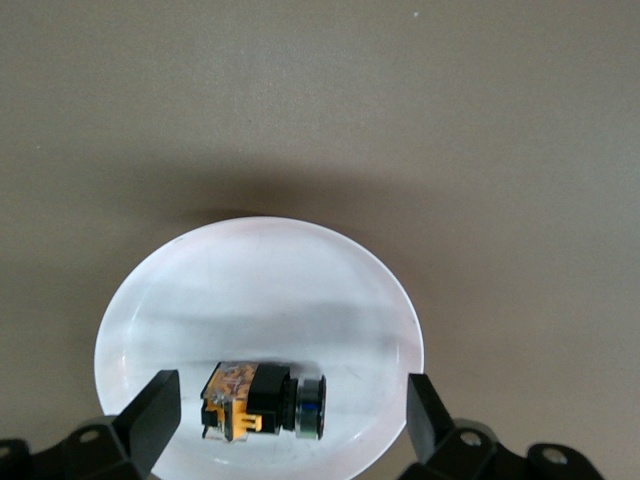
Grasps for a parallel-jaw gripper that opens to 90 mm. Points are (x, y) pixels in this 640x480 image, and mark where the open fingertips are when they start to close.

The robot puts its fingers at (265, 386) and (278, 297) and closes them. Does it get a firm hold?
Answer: No

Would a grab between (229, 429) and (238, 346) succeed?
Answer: Yes

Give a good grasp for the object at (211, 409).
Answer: [[262, 443], [270, 329]]

